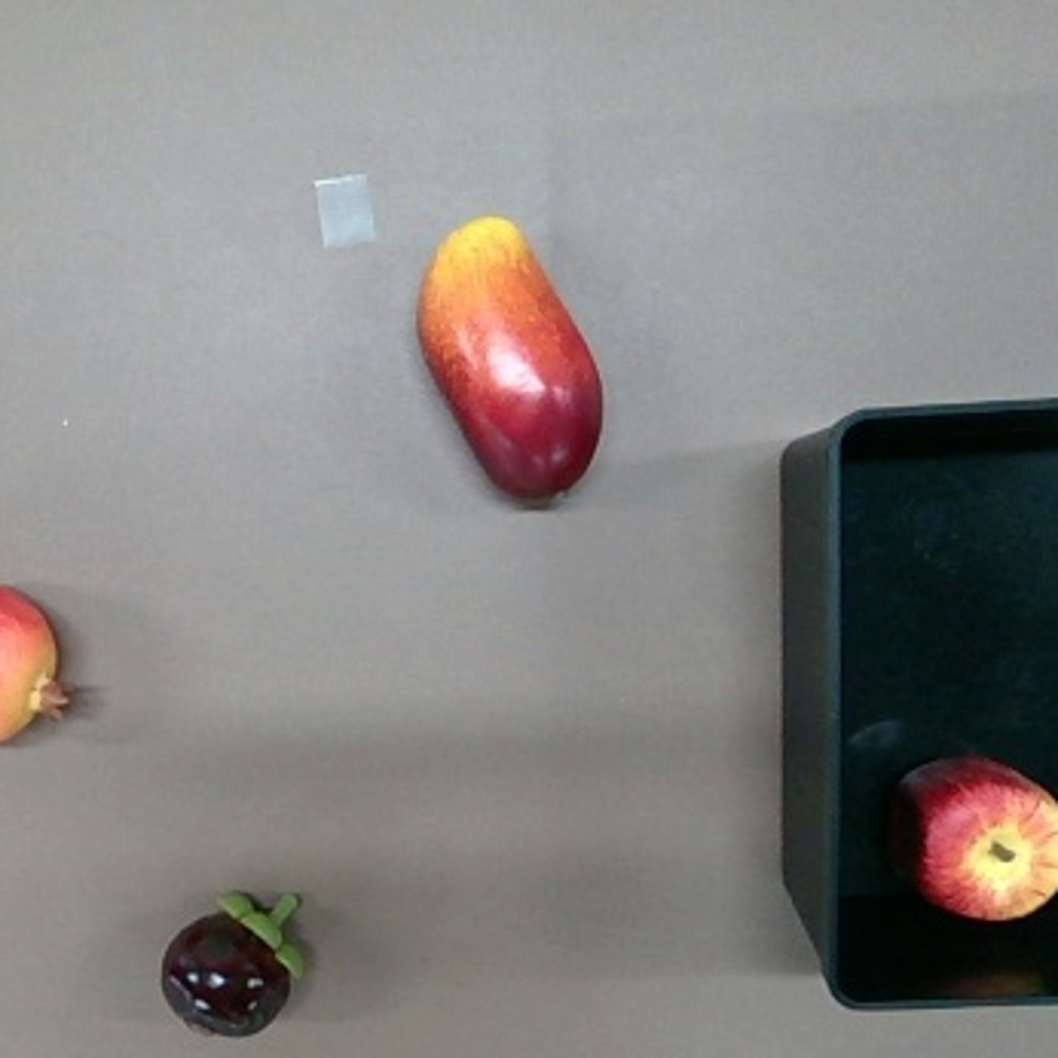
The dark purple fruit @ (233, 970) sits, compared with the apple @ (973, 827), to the left in the photo.
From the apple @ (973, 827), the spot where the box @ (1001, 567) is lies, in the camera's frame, 3.3 centimeters right, 11.3 centimeters up and 4.0 centimeters forward.
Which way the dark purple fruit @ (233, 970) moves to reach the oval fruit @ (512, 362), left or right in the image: right.
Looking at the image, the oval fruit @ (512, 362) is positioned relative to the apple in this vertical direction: up.
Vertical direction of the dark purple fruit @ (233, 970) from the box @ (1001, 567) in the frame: down
